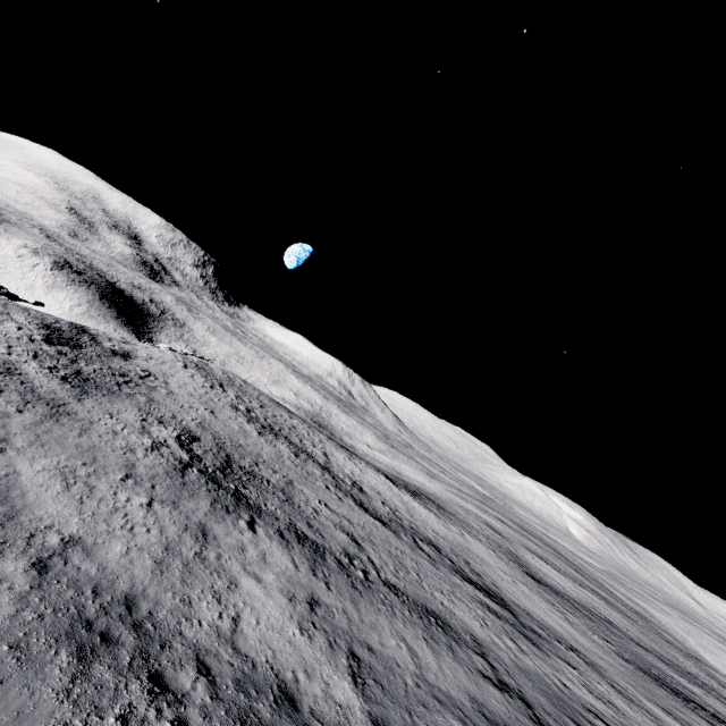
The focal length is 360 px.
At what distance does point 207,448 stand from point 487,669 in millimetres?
17186

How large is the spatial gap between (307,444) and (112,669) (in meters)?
33.0

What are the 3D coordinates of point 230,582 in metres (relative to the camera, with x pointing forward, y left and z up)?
(10.74, 3.91, -6.50)

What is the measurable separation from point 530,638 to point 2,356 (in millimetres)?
31884

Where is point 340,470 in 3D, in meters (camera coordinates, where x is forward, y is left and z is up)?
(36.84, 2.25, -10.88)

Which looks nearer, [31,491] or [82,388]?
[31,491]

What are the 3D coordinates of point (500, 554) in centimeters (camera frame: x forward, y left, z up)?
(4462, -1694, -2350)

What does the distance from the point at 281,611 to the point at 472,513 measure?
70.1m

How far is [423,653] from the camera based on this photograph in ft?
41.9

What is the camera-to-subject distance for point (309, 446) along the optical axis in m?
38.6

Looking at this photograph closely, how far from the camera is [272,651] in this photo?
901 cm

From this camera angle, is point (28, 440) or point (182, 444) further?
point (182, 444)

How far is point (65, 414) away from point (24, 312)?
1622 centimetres

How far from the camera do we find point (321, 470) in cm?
3247

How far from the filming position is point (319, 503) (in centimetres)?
2334

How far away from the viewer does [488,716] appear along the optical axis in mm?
11328

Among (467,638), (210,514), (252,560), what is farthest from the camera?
(467,638)

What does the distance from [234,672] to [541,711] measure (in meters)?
12.3

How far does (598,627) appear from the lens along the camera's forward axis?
3647cm

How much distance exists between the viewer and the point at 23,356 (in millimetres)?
18906

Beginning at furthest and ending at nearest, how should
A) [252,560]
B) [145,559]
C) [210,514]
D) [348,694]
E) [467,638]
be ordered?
[467,638] > [210,514] > [252,560] > [145,559] > [348,694]

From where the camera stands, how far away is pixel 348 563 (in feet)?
54.6

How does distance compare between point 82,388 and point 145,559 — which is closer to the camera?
point 145,559
